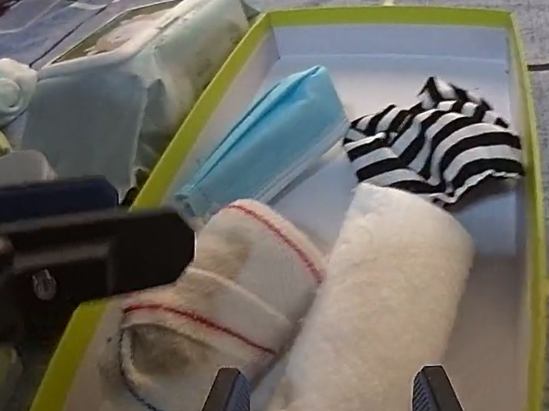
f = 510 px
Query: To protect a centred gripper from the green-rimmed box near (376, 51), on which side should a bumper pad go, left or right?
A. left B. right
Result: B.
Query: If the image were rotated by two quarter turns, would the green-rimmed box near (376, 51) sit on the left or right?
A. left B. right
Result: A.
